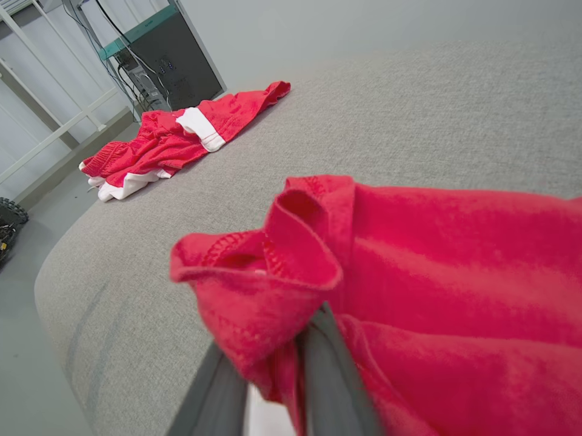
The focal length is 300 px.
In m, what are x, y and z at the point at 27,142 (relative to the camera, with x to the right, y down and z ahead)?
(-1.796, -0.524, 1.948)

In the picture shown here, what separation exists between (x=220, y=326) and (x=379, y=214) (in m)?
0.082

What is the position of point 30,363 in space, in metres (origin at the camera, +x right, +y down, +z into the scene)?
(-0.883, 0.489, 0.906)

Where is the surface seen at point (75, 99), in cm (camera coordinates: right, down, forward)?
(-156.3, -86.3, 212.6)

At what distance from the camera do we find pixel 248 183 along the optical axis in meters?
0.248

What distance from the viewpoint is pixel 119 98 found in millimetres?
2373

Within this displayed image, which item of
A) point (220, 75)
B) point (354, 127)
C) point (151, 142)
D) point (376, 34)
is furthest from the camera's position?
point (220, 75)

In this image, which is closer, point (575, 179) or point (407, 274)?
point (407, 274)

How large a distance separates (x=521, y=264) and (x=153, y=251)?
0.244 metres

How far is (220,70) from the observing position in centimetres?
95.1

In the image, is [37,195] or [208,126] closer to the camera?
[208,126]

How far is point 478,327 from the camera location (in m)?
0.103

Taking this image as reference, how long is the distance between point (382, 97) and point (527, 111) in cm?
10.7

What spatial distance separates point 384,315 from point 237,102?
33.3cm

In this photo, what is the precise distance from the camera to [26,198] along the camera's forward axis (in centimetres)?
187.5

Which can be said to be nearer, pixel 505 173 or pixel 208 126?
pixel 505 173

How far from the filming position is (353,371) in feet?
0.199

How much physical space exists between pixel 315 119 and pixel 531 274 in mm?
212

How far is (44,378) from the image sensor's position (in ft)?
2.697

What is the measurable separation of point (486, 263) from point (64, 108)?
2.744m

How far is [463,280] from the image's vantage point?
11.0 centimetres

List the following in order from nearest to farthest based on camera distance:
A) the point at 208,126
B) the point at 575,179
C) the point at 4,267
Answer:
the point at 575,179, the point at 208,126, the point at 4,267

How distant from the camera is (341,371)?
0.060 meters
